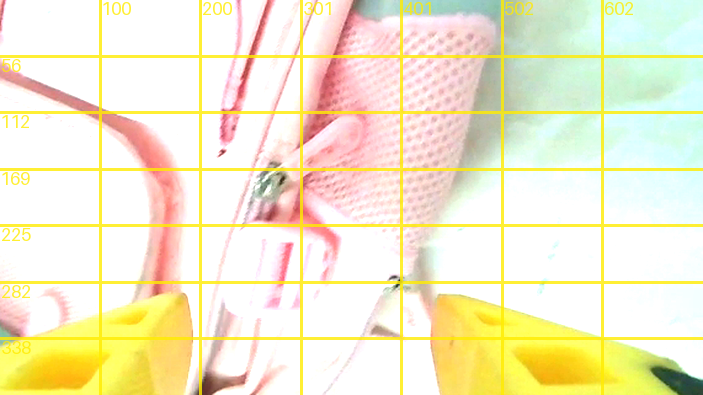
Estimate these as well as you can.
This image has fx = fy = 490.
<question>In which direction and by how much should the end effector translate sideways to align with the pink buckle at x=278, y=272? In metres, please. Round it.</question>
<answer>Left by 0.01 m</answer>
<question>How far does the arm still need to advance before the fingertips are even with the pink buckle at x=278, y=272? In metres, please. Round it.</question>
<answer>0.06 m</answer>
